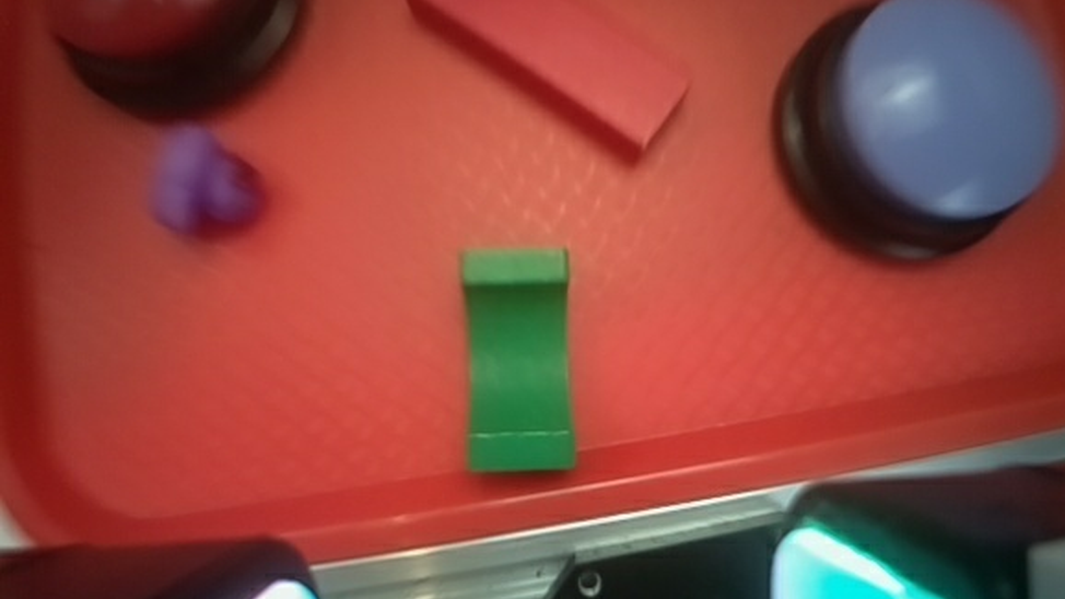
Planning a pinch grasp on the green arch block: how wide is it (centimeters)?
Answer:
2.9 centimeters.
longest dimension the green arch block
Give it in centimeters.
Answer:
6.2 centimeters.
